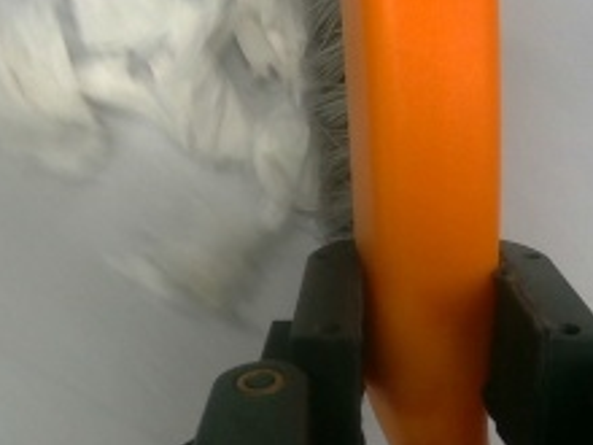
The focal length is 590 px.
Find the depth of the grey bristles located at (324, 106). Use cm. 15.9cm or so.
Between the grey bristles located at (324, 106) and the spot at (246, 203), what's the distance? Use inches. Just about 1.3in.
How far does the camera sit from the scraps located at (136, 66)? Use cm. Its depth is about 17.0cm.
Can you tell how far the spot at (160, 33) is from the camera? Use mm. It's 169mm away.
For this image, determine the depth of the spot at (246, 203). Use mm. That's 166mm.
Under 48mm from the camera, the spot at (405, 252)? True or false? False
